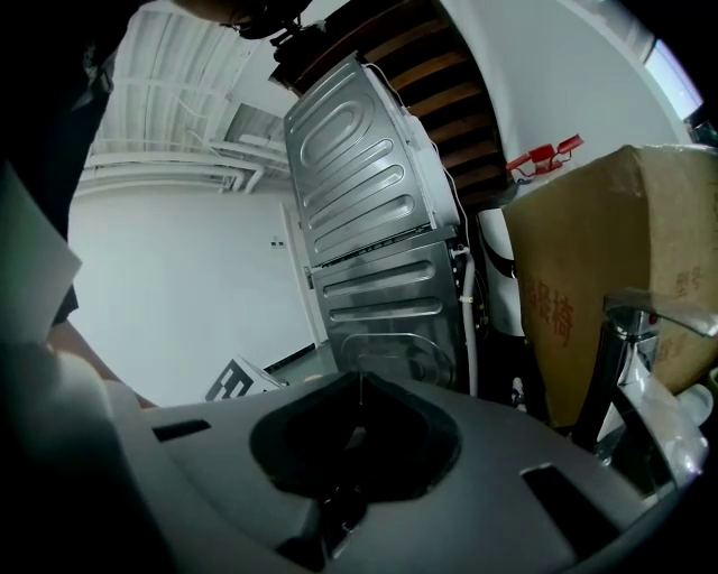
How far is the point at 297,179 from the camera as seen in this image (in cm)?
59.7

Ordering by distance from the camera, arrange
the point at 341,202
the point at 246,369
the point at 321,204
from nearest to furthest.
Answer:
the point at 246,369 → the point at 341,202 → the point at 321,204

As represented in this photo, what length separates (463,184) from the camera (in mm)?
1425

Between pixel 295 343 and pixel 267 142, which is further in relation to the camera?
pixel 295 343

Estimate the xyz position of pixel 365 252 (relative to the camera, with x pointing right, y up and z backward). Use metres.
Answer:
(0.013, 0.102, -0.502)

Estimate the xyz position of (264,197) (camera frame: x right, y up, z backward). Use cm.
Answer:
(-129.5, 119.2, -194.0)

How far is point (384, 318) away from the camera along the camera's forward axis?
0.500 m

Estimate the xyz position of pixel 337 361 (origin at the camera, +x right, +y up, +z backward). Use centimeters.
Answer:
(-9.9, -31.3, -66.9)

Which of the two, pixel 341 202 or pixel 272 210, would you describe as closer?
pixel 341 202

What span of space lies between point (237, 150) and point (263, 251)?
3.730ft

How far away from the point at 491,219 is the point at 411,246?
745 millimetres

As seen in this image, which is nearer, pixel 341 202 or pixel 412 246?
pixel 412 246

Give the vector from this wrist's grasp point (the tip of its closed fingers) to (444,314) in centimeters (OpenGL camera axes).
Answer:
(21.7, -1.7, -29.0)

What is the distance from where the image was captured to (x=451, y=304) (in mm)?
383

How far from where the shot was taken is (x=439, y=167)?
0.380m

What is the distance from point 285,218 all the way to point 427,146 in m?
2.192

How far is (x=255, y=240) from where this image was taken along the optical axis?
1.807m

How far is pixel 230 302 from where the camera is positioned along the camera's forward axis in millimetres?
1509

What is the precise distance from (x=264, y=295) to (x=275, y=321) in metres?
0.331

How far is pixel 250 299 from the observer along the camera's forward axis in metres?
1.680

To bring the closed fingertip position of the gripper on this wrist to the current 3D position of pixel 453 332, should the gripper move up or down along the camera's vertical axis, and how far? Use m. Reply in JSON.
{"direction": "down", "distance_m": 0.063}

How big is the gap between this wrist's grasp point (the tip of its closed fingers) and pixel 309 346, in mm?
2283

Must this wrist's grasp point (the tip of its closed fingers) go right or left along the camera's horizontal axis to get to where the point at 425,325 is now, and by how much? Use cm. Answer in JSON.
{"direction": "right", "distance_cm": 18.0}

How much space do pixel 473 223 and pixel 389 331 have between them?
3.570 feet

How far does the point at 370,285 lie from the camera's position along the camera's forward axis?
19.88 inches

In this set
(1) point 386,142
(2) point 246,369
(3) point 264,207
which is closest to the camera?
(2) point 246,369

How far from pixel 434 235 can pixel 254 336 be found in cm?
196.5
